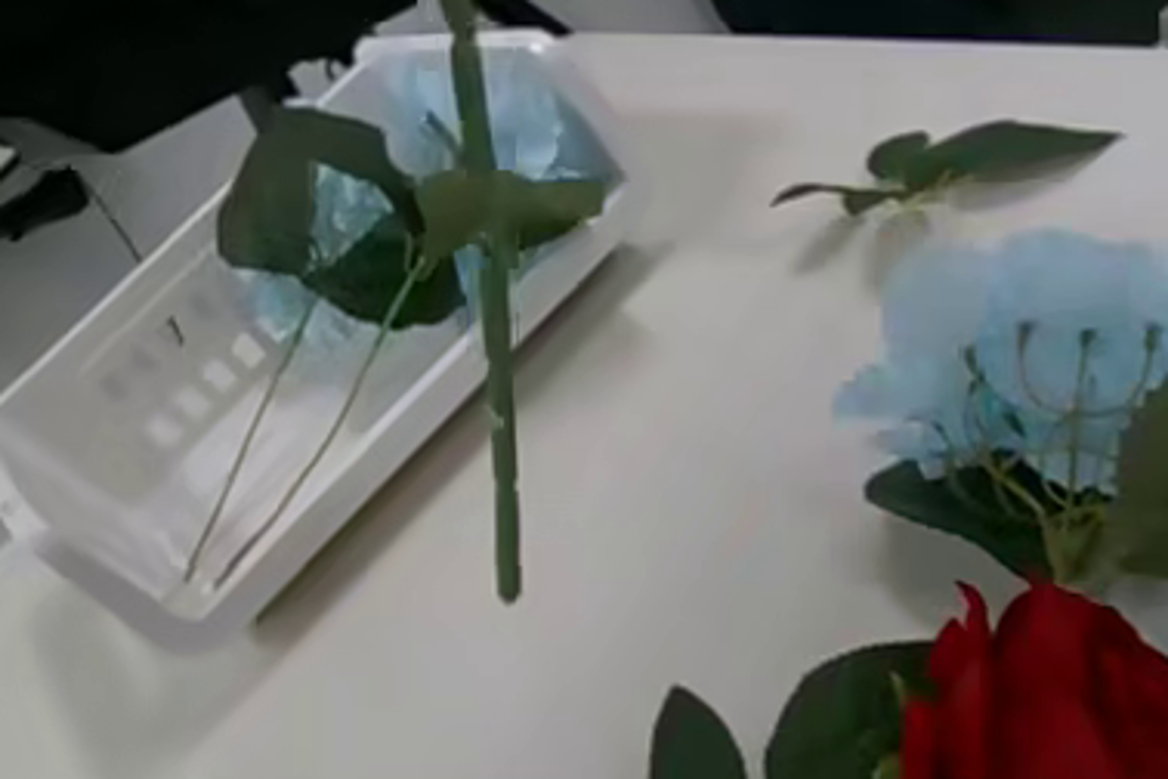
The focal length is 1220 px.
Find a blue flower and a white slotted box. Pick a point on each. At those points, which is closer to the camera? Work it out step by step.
Blue flower: pixel (1045, 350), depth: about 36.7 cm
White slotted box: pixel (112, 459), depth: about 78.6 cm
Depths: 36.7 < 78.6
Answer: blue flower
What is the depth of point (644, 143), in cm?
78.1
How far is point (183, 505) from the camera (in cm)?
76.0
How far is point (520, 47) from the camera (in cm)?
63.7
